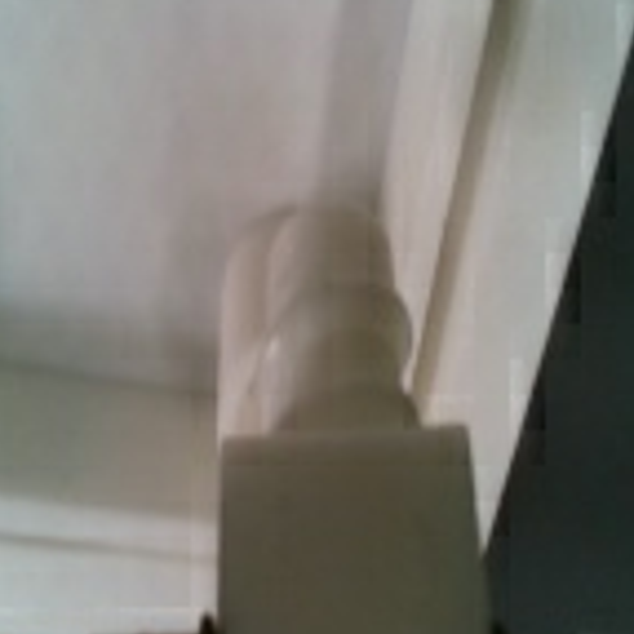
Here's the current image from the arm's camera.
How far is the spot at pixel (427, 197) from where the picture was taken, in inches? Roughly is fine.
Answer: I'd say 6 in.
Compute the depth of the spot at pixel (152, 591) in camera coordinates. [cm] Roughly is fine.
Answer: I'd say 18 cm.
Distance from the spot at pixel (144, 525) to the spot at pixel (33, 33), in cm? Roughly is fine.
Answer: 7 cm or so.
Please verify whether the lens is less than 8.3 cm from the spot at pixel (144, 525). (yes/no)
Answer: no
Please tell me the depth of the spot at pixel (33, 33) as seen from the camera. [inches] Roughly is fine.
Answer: The depth is 6 in.
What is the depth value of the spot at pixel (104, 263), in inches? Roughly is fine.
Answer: The depth is 7 in.
